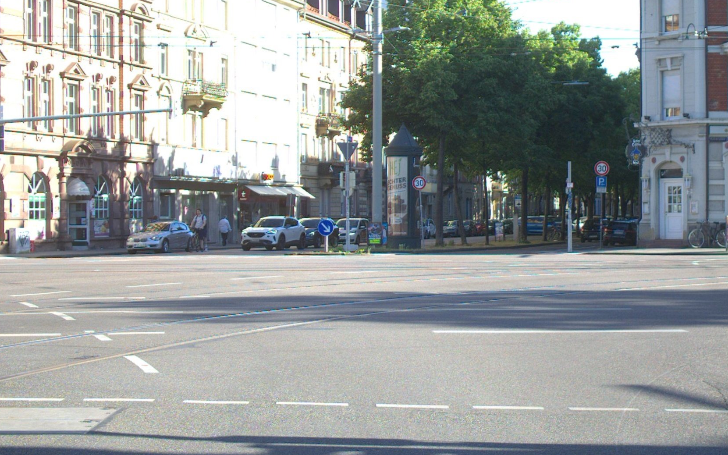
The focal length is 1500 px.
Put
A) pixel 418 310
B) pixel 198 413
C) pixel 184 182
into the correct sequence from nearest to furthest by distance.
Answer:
pixel 198 413, pixel 418 310, pixel 184 182

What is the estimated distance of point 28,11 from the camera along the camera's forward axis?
63.6 m

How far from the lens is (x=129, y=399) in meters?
10.9

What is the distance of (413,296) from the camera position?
22976 mm

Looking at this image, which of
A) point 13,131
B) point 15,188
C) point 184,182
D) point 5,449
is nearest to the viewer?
point 5,449

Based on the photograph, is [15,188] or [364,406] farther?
[15,188]

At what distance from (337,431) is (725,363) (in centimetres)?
563

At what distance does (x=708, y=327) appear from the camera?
17.7 meters

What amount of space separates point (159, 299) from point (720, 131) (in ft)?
127

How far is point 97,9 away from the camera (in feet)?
229

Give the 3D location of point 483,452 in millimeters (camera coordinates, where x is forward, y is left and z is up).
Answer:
(9040, -721, -1343)

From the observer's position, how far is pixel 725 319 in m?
18.9

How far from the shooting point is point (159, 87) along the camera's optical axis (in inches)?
2975

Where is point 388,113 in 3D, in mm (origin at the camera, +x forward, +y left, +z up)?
(61670, -1001, 4655)

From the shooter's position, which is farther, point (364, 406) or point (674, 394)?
point (674, 394)

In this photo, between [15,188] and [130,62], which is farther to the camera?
[130,62]

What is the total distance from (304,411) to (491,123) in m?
58.6

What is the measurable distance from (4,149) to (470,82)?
22.2 metres

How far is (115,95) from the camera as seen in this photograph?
71.8m

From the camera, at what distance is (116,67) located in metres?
71.8

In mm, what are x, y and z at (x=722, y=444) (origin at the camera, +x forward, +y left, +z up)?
(9552, -2283, -1375)

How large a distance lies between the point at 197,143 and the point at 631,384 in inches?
2704

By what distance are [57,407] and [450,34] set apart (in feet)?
191
